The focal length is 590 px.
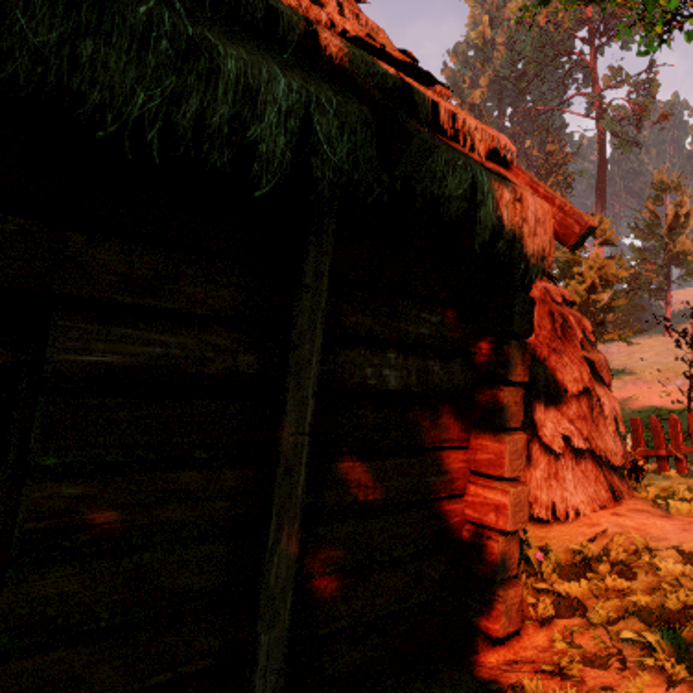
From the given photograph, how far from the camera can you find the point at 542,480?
6369mm

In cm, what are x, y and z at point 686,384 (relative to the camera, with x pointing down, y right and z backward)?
(221, 2078, -3477)

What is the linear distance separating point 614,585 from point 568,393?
7.41ft

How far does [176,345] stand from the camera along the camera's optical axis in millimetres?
3109

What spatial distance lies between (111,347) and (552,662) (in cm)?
375

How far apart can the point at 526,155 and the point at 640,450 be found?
61.4 metres

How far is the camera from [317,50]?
3.86 metres

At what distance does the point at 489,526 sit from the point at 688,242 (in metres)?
55.8

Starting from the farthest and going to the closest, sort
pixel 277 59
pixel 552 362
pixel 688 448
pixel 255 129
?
pixel 688 448, pixel 552 362, pixel 277 59, pixel 255 129

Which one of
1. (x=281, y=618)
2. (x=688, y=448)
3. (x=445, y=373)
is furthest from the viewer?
(x=688, y=448)

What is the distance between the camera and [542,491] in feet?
20.7

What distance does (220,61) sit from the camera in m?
2.70

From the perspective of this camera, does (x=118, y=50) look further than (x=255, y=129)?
No

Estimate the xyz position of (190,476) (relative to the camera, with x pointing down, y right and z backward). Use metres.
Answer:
(0.65, -0.79, -3.22)

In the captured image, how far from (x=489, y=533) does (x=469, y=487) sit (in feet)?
1.19

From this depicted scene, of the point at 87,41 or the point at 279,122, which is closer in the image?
the point at 87,41

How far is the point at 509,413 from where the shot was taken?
463cm

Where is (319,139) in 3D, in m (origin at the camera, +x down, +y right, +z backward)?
(-1.11, -0.14, -3.06)

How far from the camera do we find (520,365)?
4645 mm

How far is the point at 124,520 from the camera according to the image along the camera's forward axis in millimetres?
3012

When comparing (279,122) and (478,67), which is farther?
(478,67)

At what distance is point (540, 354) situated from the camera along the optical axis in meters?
6.78

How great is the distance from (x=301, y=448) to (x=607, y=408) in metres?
4.76
